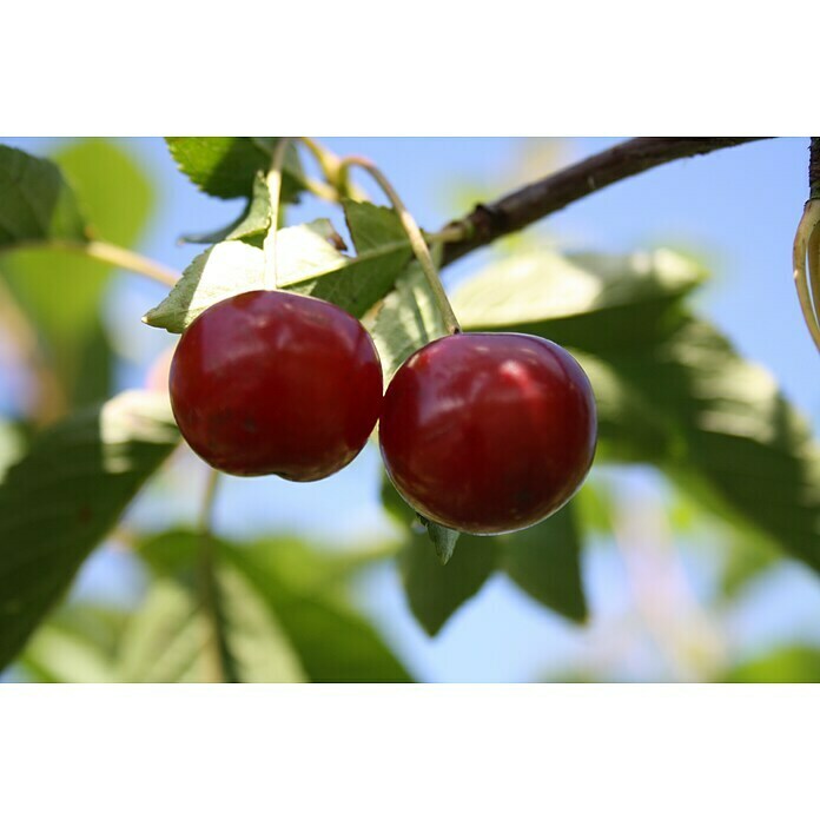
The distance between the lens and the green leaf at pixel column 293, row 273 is 186 millimetres.
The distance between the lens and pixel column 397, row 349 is 186 millimetres.
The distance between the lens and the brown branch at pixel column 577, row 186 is 207 millimetres.
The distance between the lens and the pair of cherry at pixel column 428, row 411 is 165 millimetres.
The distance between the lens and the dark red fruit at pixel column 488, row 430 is 164 millimetres.
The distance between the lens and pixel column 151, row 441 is 243 millimetres.
